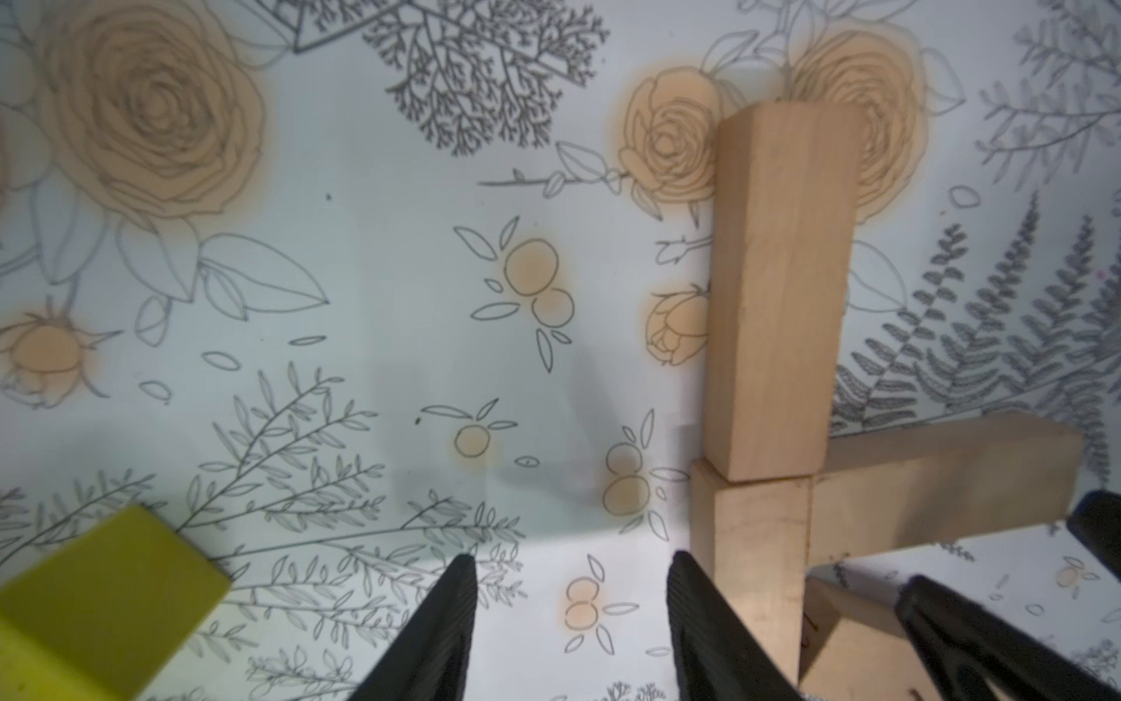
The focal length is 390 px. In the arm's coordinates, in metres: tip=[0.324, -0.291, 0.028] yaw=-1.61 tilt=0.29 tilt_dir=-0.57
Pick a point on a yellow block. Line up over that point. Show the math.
Yellow block: at (107, 607)
Going straight down, the gripper lands at: (560, 540)
Gap right in the picture ~ -0.090 m
Gap up in the picture ~ 0.007 m (measured in the arm's xy plane; from this camera angle, the point appears below the landing spot)
Picture right, in the arm's axes = (cos(yaw), sin(yaw)) = (cos(-1.61), sin(-1.61)) = (-0.039, -0.999)
Picture up, in the arm's axes = (-sin(yaw), cos(yaw)) = (0.999, -0.039)
Move = gap right * picture right + gap up * picture up = -0.090 * (-0.039, -0.999) + 0.007 * (0.999, -0.039) = (0.011, 0.090) m
Goal = tip + move = (0.324, -0.291) + (0.011, 0.090) = (0.335, -0.201) m
Length of the move = sqrt(0.011**2 + 0.090**2) = 0.091 m
Lined up to begin with (within 0.02 m)? 0.091 >= 0.02, so no
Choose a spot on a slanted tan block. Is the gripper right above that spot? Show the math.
Slanted tan block: at (788, 147)
Going straight down, the gripper lands at: (560, 540)
Gap right in the picture ~ 0.044 m
Gap up in the picture ~ 0.089 m
Picture right, in the arm's axes = (cos(yaw), sin(yaw)) = (cos(-1.61), sin(-1.61)) = (-0.039, -0.999)
Picture up, in the arm's axes = (-sin(yaw), cos(yaw)) = (0.999, -0.039)
Move = gap right * picture right + gap up * picture up = 0.044 * (-0.039, -0.999) + 0.089 * (0.999, -0.039) = (0.087, -0.047) m
Goal = tip + move = (0.324, -0.291) + (0.087, -0.047) = (0.411, -0.338) m
Length of the move = sqrt(0.087**2 + (-0.047)**2) = 0.099 m
Lined up (within 0.02 m)? 0.099 >= 0.02, so no
